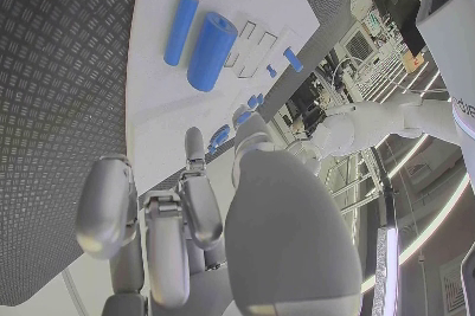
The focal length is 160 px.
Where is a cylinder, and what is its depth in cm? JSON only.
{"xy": [218, 34], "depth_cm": 11.3}
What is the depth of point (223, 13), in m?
0.125
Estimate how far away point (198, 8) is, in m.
0.106
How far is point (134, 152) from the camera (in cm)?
20.0
